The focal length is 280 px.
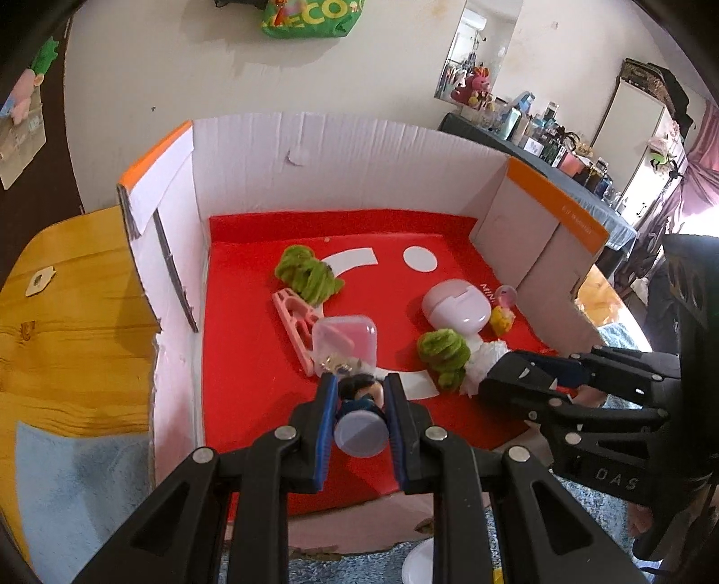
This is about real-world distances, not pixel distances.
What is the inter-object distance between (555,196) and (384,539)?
0.255 metres

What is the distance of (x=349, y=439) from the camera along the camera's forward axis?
0.330 feet

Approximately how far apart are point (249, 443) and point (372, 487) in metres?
0.065

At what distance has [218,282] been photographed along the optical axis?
18.0cm

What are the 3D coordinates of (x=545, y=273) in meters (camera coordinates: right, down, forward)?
(0.164, -0.034, 0.202)

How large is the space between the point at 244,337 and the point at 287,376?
1.49 inches

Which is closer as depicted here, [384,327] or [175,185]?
[175,185]

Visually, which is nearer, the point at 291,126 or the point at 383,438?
the point at 383,438

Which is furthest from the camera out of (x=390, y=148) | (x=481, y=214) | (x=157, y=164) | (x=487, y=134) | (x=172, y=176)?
(x=487, y=134)

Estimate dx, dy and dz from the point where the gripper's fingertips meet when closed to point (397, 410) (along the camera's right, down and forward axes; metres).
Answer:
(0.013, 0.000, -0.038)

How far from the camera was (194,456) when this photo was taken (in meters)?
0.063

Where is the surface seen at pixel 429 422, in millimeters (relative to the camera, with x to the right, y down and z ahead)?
(24, 38, 86)

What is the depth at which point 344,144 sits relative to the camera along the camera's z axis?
17.7 cm

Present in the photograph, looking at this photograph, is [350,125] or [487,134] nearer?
[350,125]

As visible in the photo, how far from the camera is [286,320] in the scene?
15.9 centimetres

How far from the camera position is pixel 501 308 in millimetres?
192

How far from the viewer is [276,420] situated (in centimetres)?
13.0

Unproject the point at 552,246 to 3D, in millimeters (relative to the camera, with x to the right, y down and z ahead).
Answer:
(165, -56, 190)

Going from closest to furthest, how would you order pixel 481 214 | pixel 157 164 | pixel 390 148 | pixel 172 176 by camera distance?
pixel 157 164 → pixel 172 176 → pixel 390 148 → pixel 481 214

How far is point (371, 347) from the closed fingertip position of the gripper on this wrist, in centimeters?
2.2

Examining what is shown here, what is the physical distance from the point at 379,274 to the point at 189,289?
141 mm

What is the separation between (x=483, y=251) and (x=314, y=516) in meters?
0.278

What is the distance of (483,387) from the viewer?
141 millimetres

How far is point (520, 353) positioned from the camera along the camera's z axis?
15.4cm

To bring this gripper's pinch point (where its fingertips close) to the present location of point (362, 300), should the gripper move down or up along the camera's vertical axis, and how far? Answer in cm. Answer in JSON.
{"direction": "up", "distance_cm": 4.3}

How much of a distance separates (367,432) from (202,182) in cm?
18.9

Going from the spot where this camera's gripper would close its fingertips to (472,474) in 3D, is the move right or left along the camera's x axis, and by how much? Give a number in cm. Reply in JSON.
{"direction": "right", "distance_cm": 3.0}
